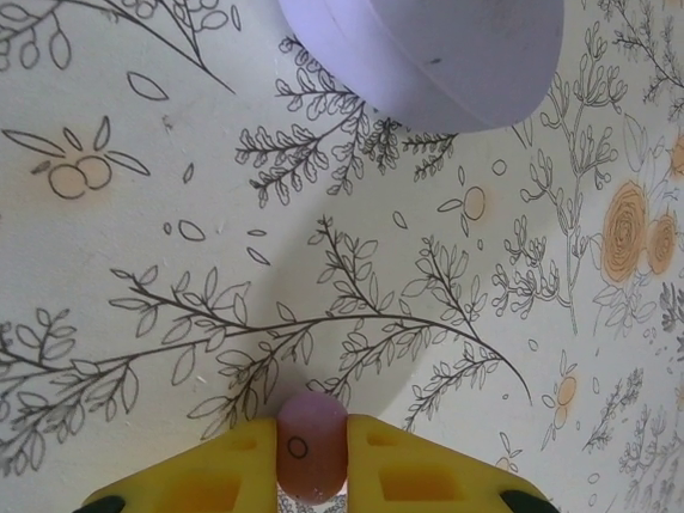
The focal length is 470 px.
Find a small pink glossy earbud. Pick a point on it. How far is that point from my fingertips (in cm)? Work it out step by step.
Where the fingertips would meet: pixel (310, 444), depth ≈ 9.3 cm
Small pink glossy earbud: pixel (312, 452), depth ≈ 8.7 cm
Forward = object depth - fingertip depth = 8.7 - 9.3 = -0.6 cm
Right of the fingertips ≈ 0.0 cm
Down from the fingertips ≈ -0.1 cm
Total distance = √(forward² + right² + down²) = √((-0.6)² + 0.0² + (-0.1)²) = 0.6 cm
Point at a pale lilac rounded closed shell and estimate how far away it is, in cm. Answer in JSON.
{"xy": [433, 41], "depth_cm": 7.1}
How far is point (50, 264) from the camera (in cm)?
6.8
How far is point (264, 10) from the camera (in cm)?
8.2
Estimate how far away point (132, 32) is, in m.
0.07
